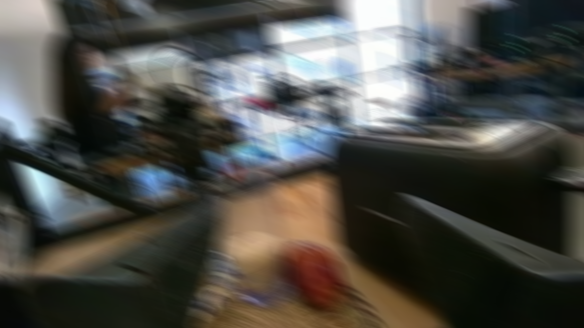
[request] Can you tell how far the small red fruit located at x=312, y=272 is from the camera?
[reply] 32.3 centimetres
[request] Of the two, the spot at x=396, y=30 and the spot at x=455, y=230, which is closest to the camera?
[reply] the spot at x=455, y=230
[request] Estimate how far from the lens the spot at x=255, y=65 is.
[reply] 421.7 centimetres
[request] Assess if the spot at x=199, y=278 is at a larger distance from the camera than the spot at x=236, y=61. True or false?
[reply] false
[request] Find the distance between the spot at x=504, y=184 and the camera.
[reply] 21.9 centimetres
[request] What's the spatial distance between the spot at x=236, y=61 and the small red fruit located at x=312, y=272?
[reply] 419.4 centimetres
